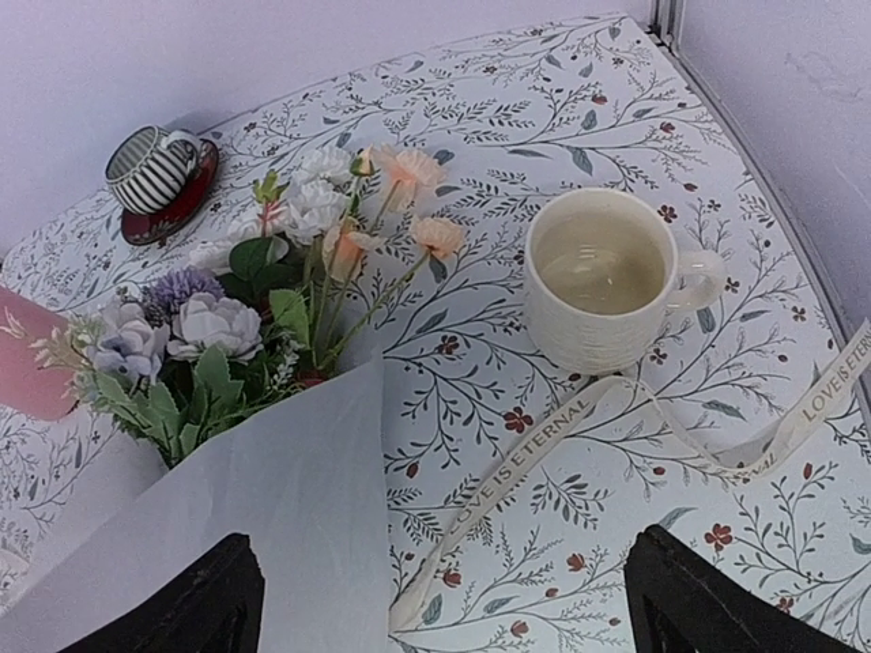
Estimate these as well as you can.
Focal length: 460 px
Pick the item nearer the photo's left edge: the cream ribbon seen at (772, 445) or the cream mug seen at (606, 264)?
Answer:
the cream mug
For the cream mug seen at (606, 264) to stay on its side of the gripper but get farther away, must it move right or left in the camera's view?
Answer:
right
